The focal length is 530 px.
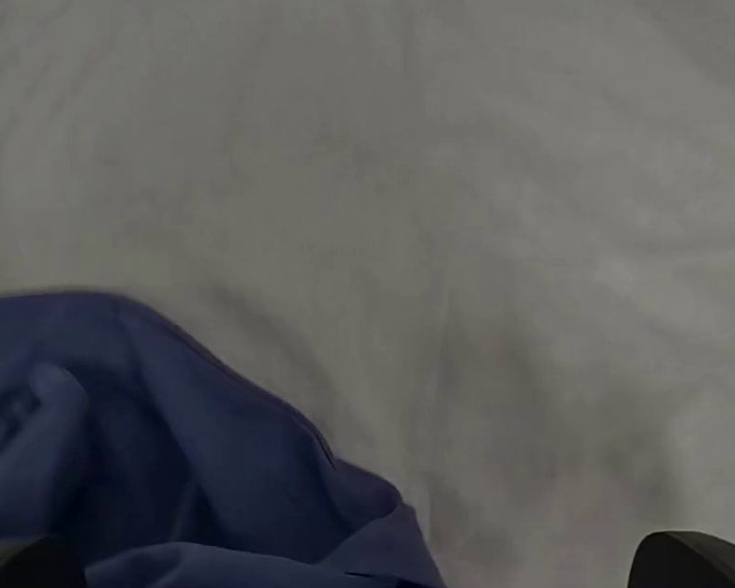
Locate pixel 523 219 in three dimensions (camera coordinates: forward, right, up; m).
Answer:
(0.215, 0.066, 0.031)

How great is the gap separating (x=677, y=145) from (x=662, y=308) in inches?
4.18

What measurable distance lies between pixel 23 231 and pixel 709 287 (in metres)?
0.33

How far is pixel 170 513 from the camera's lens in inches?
6.00

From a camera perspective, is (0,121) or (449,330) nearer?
(449,330)

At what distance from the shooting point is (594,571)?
0.14 meters

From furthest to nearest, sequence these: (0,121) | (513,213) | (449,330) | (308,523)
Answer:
(0,121) > (513,213) > (449,330) > (308,523)

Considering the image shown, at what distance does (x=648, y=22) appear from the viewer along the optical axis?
32.0 cm

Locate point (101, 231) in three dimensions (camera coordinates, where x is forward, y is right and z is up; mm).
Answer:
(240, -131, 30)

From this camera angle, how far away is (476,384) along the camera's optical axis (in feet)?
0.57

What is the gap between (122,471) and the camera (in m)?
0.16

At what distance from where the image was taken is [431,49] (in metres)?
0.31

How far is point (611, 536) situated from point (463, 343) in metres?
0.08

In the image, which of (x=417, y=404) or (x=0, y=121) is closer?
(x=417, y=404)

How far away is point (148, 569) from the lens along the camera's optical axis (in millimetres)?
88

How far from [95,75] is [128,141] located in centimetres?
12.3

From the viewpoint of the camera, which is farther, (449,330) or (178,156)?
(178,156)

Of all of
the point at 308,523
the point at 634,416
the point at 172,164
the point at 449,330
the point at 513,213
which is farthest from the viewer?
the point at 172,164

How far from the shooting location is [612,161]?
231 millimetres

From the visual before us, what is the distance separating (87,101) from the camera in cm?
32.6

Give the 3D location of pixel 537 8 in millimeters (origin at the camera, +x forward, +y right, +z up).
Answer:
(342, 126, 209)

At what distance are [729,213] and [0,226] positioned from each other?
14.79 inches

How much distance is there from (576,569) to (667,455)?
0.159 ft
